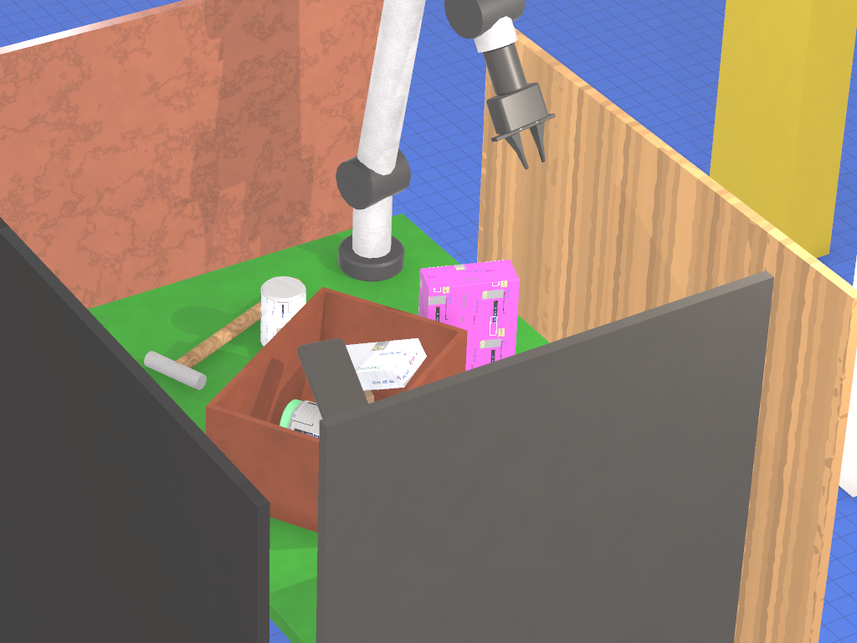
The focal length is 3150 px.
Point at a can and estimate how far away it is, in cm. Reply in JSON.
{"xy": [279, 304], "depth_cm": 515.4}
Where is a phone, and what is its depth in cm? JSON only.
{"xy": [331, 377], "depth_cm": 489.7}
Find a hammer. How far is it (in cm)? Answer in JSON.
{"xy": [202, 351], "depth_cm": 517.2}
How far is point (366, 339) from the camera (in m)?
5.075
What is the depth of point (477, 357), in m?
5.079
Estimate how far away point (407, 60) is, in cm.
515.5
